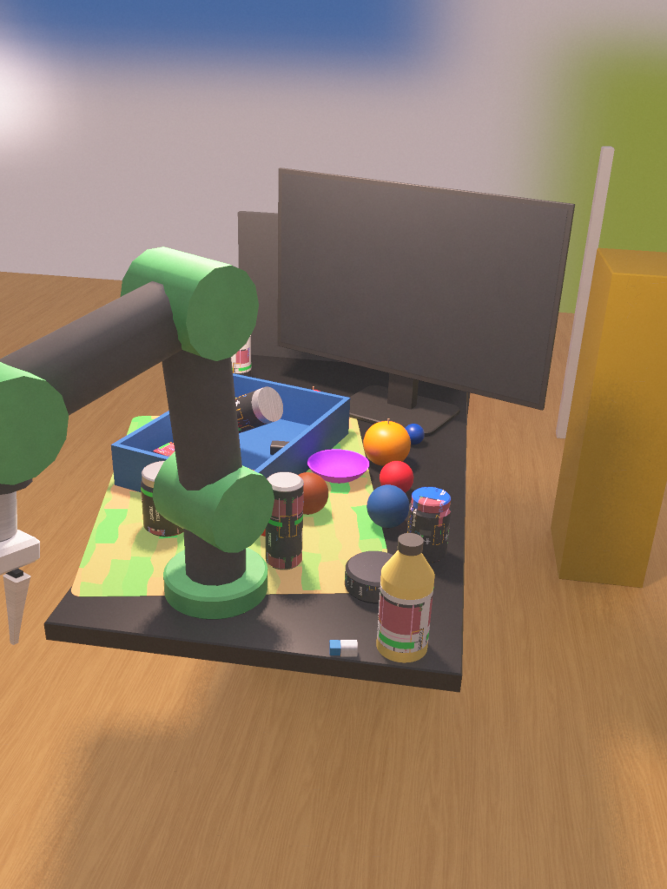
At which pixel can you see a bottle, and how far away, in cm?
(258, 409), 141.7 cm

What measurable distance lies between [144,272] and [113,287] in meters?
5.222

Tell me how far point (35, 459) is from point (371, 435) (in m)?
0.756

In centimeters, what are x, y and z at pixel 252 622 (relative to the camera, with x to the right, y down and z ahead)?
(-10.5, 23.1, 109.8)

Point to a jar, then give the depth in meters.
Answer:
(431, 521), 1.200 meters

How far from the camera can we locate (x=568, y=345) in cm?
509.6

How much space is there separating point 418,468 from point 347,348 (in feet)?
1.172

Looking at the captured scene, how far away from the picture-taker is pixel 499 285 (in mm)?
1522

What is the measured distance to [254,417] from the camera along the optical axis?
143.0 cm

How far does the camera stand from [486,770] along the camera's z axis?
6.828ft

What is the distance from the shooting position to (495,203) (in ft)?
4.835

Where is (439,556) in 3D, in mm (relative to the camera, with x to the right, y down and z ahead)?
(155, 164, 1232)

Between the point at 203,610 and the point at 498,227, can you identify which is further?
the point at 498,227

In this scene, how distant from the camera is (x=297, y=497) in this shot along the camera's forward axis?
1.161 metres

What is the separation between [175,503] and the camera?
1.067 meters

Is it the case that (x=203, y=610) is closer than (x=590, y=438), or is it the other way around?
(x=203, y=610)

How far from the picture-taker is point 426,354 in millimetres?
1652

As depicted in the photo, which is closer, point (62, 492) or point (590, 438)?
point (590, 438)

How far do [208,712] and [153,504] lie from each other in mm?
1159
